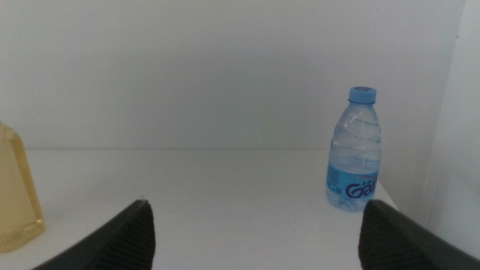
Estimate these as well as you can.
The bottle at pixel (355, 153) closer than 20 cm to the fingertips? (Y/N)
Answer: N
